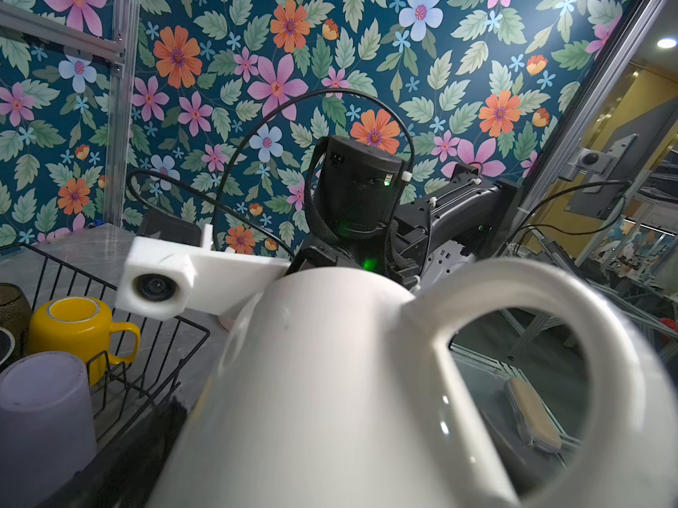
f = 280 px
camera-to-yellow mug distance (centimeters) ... 34.6
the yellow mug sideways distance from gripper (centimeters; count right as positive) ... -29.7
